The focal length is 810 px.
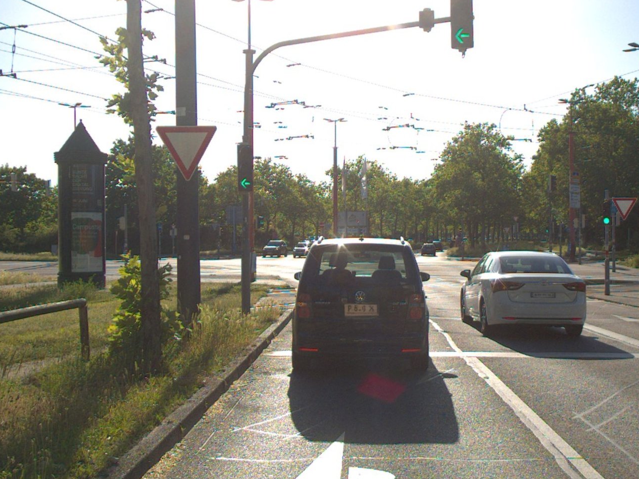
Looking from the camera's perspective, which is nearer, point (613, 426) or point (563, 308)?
point (613, 426)

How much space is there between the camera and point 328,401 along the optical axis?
26.6 feet

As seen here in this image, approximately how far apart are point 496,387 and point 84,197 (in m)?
20.9

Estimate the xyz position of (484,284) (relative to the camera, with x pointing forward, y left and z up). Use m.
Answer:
(14.53, -2.99, -0.78)

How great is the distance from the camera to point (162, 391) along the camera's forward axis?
7556 mm

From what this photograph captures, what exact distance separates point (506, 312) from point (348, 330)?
16.2ft

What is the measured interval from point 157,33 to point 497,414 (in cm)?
561

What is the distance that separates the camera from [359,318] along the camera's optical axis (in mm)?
9314

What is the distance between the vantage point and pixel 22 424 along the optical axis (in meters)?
5.88

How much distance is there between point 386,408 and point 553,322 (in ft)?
20.5

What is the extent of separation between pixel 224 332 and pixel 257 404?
3010mm

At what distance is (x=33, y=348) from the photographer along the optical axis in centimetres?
1152

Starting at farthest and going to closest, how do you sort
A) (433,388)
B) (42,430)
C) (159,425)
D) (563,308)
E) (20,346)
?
(563,308) > (20,346) > (433,388) > (159,425) > (42,430)

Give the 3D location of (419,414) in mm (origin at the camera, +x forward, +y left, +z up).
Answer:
(7408, -922, -1536)

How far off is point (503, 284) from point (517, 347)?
1303 millimetres

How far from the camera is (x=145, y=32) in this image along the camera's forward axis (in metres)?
9.43

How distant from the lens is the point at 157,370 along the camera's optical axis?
900 cm

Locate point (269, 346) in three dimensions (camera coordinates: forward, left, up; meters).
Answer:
(12.42, 0.76, -1.56)

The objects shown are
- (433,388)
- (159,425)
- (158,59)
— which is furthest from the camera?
(158,59)

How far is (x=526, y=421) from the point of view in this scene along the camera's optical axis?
23.6ft

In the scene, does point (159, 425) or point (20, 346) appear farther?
point (20, 346)

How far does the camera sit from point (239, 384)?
29.8 feet

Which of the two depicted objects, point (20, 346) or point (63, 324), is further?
point (63, 324)
